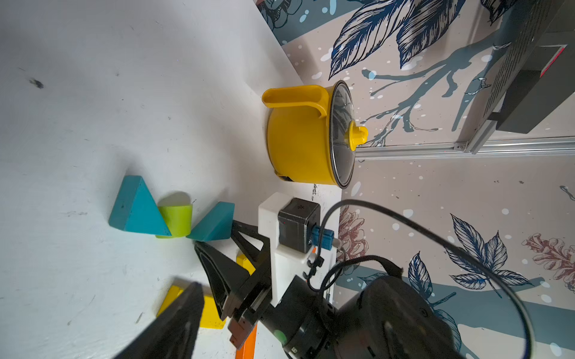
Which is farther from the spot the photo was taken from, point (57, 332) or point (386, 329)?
point (57, 332)
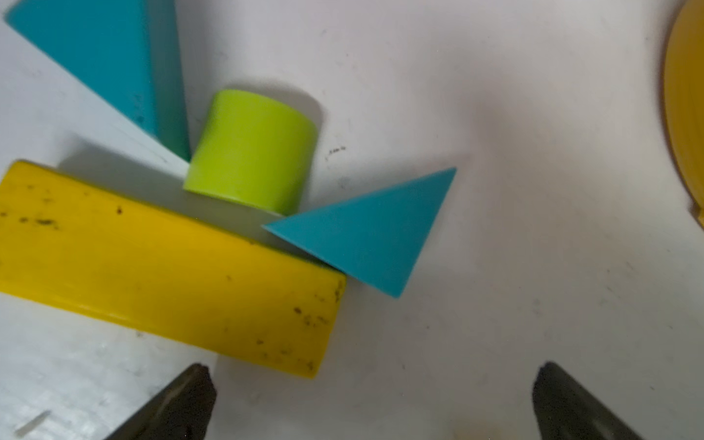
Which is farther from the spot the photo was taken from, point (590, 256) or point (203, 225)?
point (590, 256)
